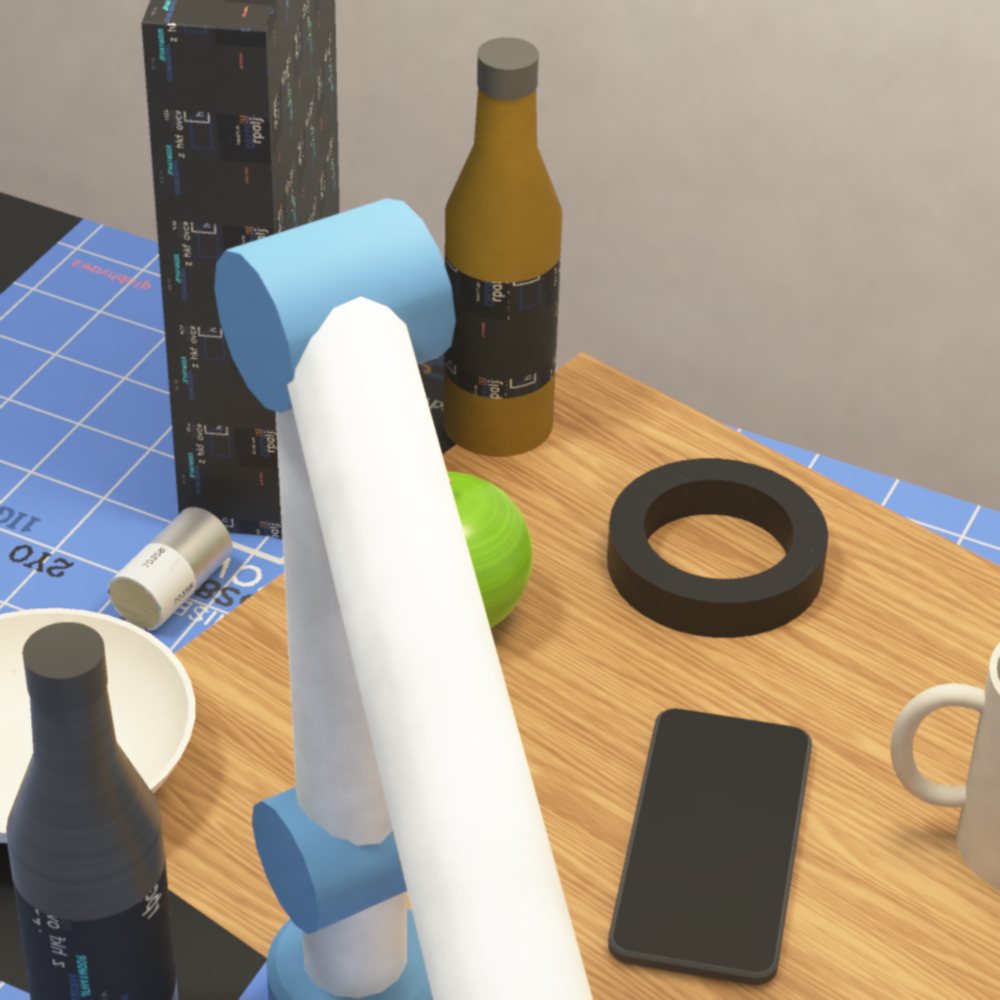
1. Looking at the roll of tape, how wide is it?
0.11 metres
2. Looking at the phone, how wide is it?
0.07 metres
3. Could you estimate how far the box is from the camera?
That's 1.23 metres.
